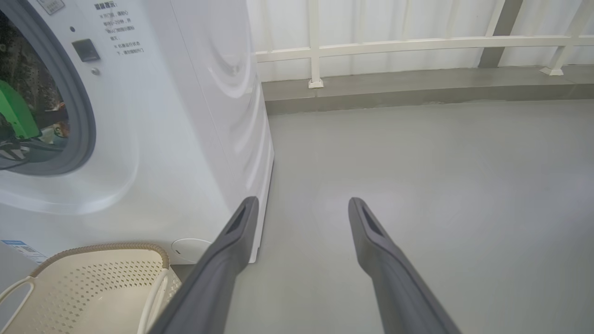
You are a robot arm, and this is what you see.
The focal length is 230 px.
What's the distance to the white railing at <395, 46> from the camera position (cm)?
95.8 cm
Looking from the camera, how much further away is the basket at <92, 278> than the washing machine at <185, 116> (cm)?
21.1 cm
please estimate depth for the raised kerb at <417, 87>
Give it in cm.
96.8 cm
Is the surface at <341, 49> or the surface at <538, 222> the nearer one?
the surface at <538, 222>
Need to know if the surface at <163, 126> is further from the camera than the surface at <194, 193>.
nope
